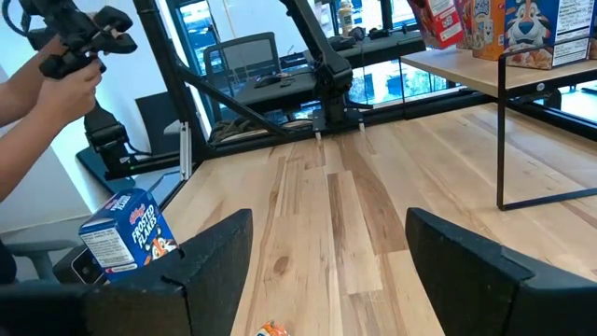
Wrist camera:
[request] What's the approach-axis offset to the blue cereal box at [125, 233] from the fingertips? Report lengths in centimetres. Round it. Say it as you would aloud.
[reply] sixteen centimetres
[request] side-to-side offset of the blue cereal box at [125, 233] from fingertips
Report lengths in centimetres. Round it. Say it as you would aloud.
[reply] left nineteen centimetres
